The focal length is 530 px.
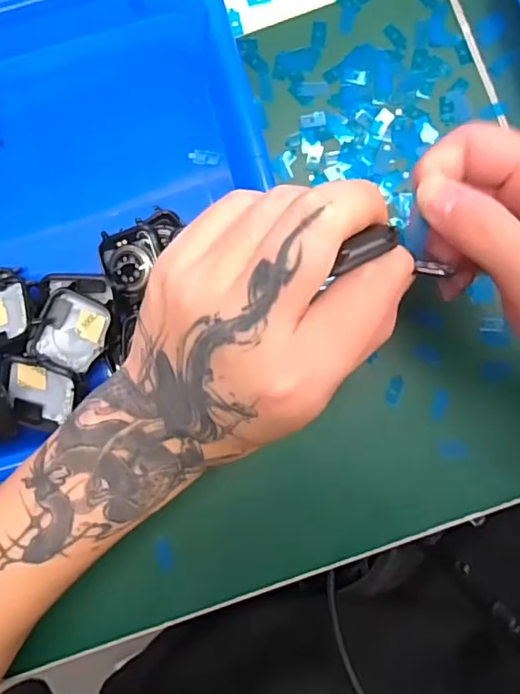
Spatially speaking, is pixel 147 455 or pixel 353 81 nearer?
pixel 147 455

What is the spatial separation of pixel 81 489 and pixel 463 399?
0.21m

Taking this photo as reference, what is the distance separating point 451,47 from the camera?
0.30 metres

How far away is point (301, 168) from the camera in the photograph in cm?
30.3

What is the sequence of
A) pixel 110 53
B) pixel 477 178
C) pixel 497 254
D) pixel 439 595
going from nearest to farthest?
pixel 497 254 < pixel 477 178 < pixel 110 53 < pixel 439 595

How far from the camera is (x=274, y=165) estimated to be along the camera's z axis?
30.3 cm

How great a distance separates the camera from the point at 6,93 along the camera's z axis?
0.29m

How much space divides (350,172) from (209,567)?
0.24m

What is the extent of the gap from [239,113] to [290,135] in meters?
0.04

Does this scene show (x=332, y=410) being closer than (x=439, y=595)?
Yes

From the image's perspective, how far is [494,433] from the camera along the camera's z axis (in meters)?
0.31

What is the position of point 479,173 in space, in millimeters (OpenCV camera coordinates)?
(86, -70, 210)

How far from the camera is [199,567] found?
1.022ft

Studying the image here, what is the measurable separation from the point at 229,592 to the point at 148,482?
12.9 centimetres

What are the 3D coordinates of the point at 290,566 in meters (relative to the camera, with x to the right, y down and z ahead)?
(0.016, 0.120, 0.313)

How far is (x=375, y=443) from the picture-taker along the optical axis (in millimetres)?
308

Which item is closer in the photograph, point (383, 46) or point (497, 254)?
point (497, 254)

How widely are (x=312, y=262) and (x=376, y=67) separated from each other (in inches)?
8.15

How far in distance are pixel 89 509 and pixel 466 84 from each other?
29.7cm

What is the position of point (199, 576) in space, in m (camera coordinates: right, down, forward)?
(-0.035, 0.126, 0.311)

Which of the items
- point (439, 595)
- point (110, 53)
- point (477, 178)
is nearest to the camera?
point (477, 178)

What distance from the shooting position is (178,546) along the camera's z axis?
311 mm

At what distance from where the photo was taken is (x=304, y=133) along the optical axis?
30.2cm
